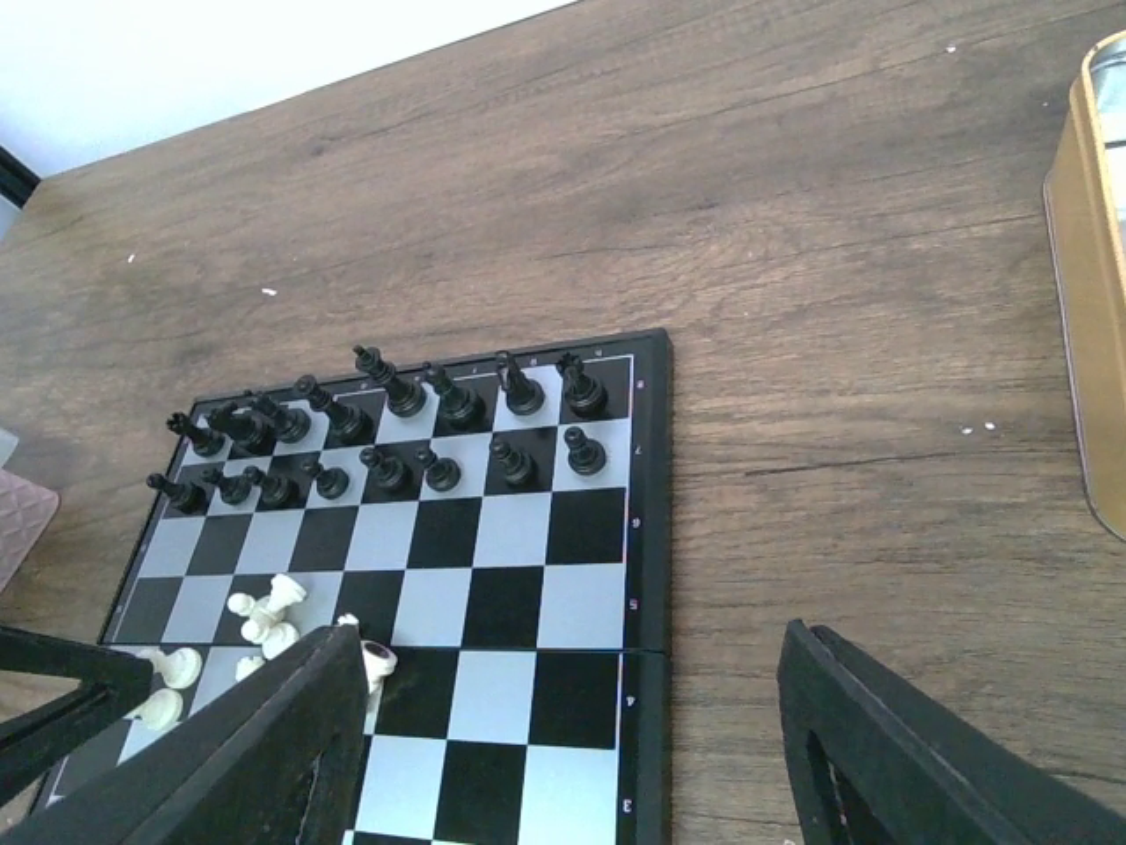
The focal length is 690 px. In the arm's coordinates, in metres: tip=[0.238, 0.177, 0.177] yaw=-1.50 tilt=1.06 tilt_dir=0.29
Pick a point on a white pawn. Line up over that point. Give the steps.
White pawn: pixel (182, 668)
Going straight down, the gripper lands at: (747, 785)
Error right in the picture ≈ -0.235 m
Error up in the picture ≈ 0.049 m
Picture right, in the arm's axes = (cos(yaw), sin(yaw)) = (cos(-1.50), sin(-1.50)) = (0.071, -0.997)
Picture up, in the arm's axes = (-sin(yaw), cos(yaw)) = (0.997, 0.071)
Move = error right · picture right + error up · picture up = -0.235 · (0.071, -0.997) + 0.049 · (0.997, 0.071) = (0.032, 0.238) m
Goal = tip + move = (0.238, 0.177) + (0.032, 0.238) = (0.270, 0.415) m
Distance to move = √(0.032² + 0.238²) = 0.240 m
Lined up before moving (within 0.02 m)? 0.240 ≥ 0.02, so no
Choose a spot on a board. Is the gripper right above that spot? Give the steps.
Board: pixel (518, 726)
Going straight down, the gripper lands at: (747, 785)
Error right in the picture ≈ -0.075 m
Error up in the picture ≈ 0.019 m
Picture right, in the arm's axes = (cos(yaw), sin(yaw)) = (cos(-1.50), sin(-1.50)) = (0.071, -0.997)
Picture up, in the arm's axes = (-sin(yaw), cos(yaw)) = (0.997, 0.071)
Move = error right · picture right + error up · picture up = -0.075 · (0.071, -0.997) + 0.019 · (0.997, 0.071) = (0.014, 0.076) m
Goal = tip + move = (0.238, 0.177) + (0.014, 0.076) = (0.252, 0.253) m
Distance to move = √(0.014² + 0.076²) = 0.077 m
Lined up (within 0.02 m)? 0.077 ≥ 0.02, so no
